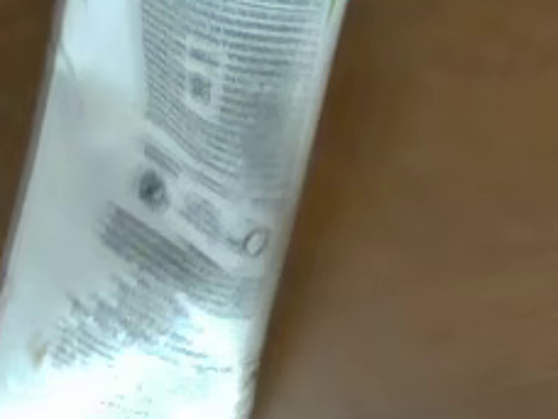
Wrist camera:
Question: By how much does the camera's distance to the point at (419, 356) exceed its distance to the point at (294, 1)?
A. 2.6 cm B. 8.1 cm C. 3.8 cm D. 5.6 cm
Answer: A. 2.6 cm

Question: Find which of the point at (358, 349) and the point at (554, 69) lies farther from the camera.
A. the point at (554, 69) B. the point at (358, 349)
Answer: B. the point at (358, 349)

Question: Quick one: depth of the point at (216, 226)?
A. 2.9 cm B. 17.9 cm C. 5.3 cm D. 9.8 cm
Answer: B. 17.9 cm

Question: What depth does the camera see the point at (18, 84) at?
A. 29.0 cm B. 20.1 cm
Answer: B. 20.1 cm

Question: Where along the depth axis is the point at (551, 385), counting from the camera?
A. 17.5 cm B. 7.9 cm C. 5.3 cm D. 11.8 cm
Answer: A. 17.5 cm

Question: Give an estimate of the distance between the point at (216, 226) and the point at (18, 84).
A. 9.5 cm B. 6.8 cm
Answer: B. 6.8 cm

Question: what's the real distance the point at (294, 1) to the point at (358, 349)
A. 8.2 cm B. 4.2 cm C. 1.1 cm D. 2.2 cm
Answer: A. 8.2 cm

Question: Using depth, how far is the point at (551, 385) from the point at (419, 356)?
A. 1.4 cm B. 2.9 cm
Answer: B. 2.9 cm

